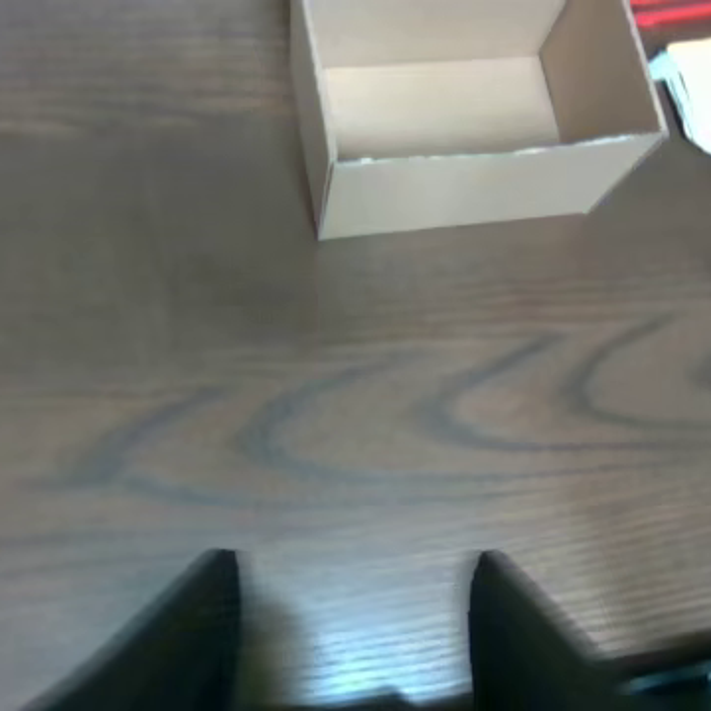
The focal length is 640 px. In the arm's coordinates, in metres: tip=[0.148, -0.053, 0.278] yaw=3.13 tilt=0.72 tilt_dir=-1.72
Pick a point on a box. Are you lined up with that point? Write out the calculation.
Box: pixel (478, 111)
Spot straight below the gripper: (288, 536)
Error right in the image ≈ 0.126 m
Error up in the image ≈ 0.292 m
Image right, in the arm's axes = (cos(yaw), sin(yaw)) = (cos(3.13), sin(3.13)) = (-1.000, 0.012)
Image up, in the arm's axes = (-sin(yaw), cos(yaw)) = (-0.012, -1.000)
Move = error right × image right + error up × image up = 0.126 × (-1.000, 0.012) + 0.292 × (-0.012, -1.000) = (-0.130, -0.290) m
Goal = tip + move = (0.148, -0.053) + (-0.130, -0.290) = (0.018, -0.343) m
Distance to move = √((-0.130)² + (-0.290)²) = 0.318 m
Lined up (within 0.02 m)? 0.318 ≥ 0.02, so no
